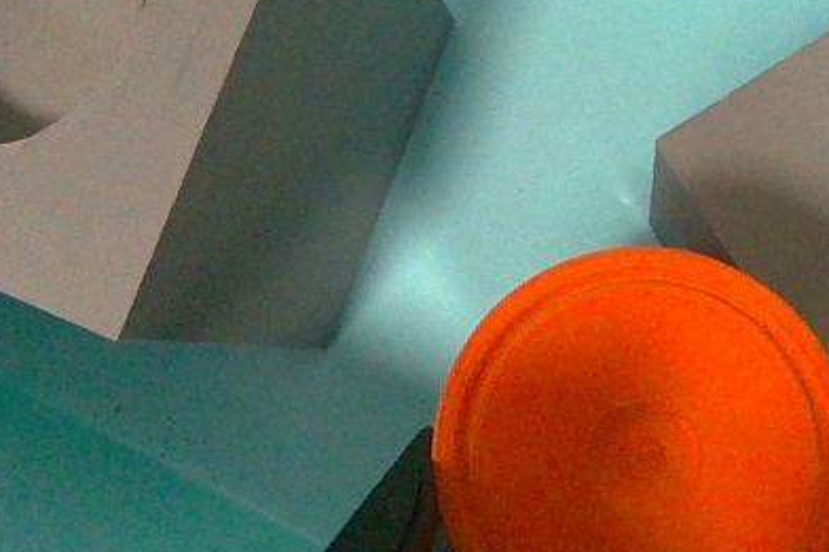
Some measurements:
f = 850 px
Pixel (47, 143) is 8.2 centimetres above the table.
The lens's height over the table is 20.5 centimetres.
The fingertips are 10.3 centimetres off the table.
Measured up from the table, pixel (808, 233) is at 8.0 centimetres.
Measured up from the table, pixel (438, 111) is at 0.0 centimetres.
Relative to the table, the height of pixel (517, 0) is 0.0 centimetres.
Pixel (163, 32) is 8.2 centimetres above the table.
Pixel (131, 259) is 8.3 centimetres above the table.
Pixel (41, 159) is 8.2 centimetres above the table.
